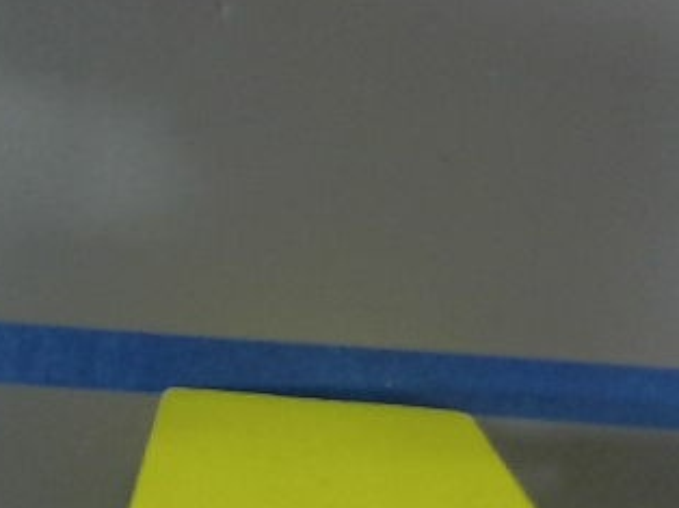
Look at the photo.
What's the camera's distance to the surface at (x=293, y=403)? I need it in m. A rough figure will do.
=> 0.16
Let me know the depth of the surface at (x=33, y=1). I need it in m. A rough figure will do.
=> 0.15
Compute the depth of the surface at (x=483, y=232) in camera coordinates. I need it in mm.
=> 160
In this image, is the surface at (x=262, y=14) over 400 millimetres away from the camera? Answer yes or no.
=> no
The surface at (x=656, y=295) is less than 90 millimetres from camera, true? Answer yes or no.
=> no
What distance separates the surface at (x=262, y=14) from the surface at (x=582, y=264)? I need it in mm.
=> 64
